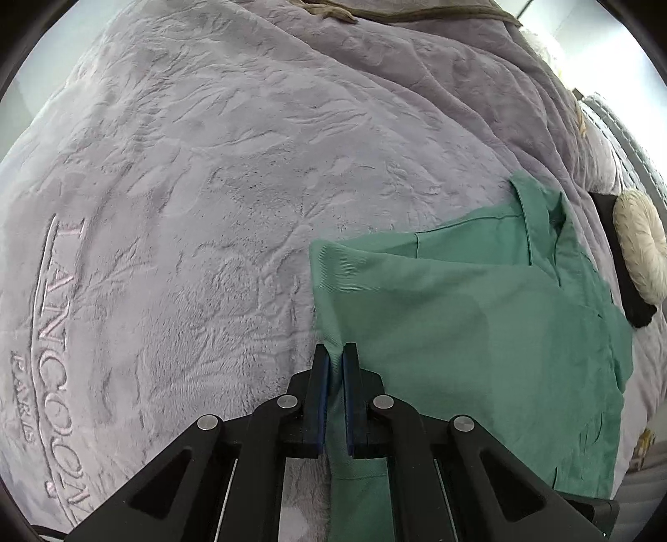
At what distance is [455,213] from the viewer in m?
0.191

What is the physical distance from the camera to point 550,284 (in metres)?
0.170

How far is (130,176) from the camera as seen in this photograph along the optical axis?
12.9cm

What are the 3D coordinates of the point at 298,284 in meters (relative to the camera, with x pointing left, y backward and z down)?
(0.019, -0.135, 0.000)

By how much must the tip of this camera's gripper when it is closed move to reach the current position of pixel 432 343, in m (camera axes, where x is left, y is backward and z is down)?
(-0.055, -0.002, -0.002)

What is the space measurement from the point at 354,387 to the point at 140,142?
22.5 cm

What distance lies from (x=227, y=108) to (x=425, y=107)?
0.245 m

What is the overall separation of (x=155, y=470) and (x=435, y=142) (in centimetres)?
31.8

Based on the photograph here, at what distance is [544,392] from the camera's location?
141 mm

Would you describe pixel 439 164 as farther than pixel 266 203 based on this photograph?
Yes

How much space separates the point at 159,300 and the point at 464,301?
17.5 cm

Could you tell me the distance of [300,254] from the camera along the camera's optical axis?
0.467ft

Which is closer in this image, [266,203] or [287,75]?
[266,203]

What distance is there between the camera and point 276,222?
14.6 centimetres

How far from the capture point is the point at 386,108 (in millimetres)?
235

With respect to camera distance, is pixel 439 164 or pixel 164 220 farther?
pixel 439 164

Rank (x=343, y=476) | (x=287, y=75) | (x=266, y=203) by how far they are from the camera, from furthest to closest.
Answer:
(x=287, y=75)
(x=266, y=203)
(x=343, y=476)

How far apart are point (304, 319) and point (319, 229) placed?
55 mm

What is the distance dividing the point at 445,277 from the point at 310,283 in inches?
3.15

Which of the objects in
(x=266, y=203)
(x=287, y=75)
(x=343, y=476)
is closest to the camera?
(x=343, y=476)

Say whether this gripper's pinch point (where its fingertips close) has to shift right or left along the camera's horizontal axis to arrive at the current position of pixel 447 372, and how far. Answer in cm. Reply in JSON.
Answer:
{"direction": "right", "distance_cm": 6.4}

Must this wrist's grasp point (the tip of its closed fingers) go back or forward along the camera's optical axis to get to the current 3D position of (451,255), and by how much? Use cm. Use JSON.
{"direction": "forward", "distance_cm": 2.8}

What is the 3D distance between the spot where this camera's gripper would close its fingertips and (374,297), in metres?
0.035

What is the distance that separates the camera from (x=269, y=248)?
13.9 centimetres

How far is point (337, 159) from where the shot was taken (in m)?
0.180

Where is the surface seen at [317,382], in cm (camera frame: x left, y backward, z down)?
(0.6, -8.7, 3.5)

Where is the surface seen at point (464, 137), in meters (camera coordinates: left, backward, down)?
(-0.165, -0.258, -0.185)
